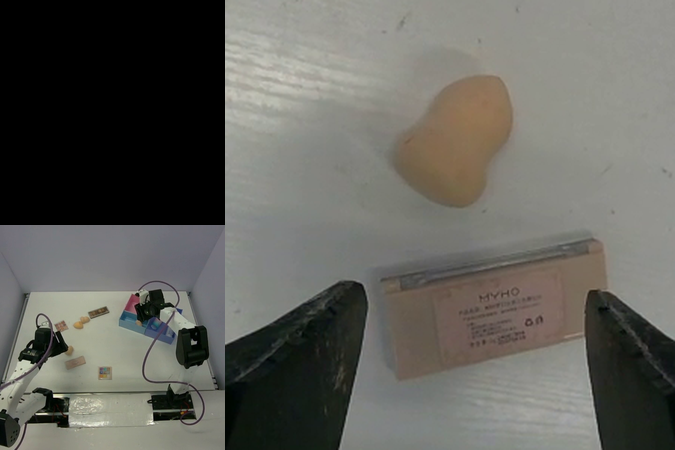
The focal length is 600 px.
[request] What is the distance between the camera and the loose sponge near [453, 141]?
[A] 231 mm
[B] 430 mm
[reply] A
[request] At what distance from the camera does the pink palette near [492, 307] appear?
[A] 267 mm
[B] 437 mm
[reply] A
[request] The point at [661, 194] or the point at [309, 53]: which one is farther away from the camera?
[A] the point at [661, 194]
[B] the point at [309, 53]
[reply] A
[request] What's the depth of the point at [519, 23] in this frame?
[A] 569 mm
[B] 259 mm
[C] 118 mm
[reply] B
[request] How far is the point at [483, 79] from me, looking through this camera?
[A] 401 mm
[B] 1103 mm
[C] 665 mm
[D] 242 mm
[reply] D
[request] i need the depth for the point at [544, 262]
[A] 471 mm
[B] 270 mm
[C] 820 mm
[D] 1429 mm
[reply] B
